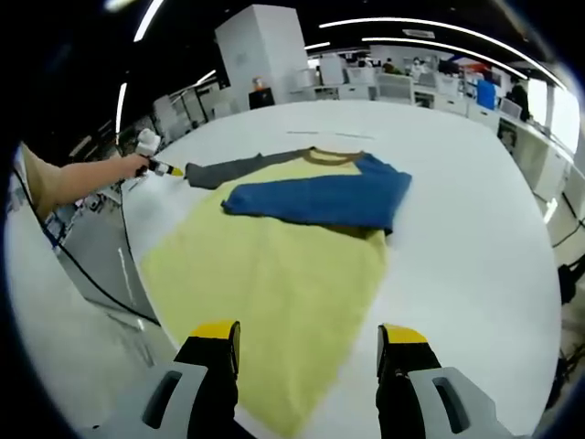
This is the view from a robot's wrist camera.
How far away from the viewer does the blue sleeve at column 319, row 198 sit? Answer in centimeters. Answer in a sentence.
The distance between the lens and the blue sleeve at column 319, row 198 is 27.6 cm.

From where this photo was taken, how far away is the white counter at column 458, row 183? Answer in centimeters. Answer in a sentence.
Seen from the camera, the white counter at column 458, row 183 lies at a depth of 24.5 cm.

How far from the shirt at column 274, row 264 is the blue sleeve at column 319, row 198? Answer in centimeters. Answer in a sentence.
The Euclidean distance from the blue sleeve at column 319, row 198 to the shirt at column 274, row 264 measures 11.9 cm.

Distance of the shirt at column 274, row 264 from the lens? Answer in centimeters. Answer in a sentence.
Seen from the camera, the shirt at column 274, row 264 lies at a depth of 21.5 cm.

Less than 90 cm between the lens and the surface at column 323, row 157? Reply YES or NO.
YES

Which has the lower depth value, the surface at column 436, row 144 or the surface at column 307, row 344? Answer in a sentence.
In this photo, of the surface at column 436, row 144 and the surface at column 307, row 344, the one closer to the camera is the surface at column 307, row 344.

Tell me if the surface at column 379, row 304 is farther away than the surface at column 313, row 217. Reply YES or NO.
NO

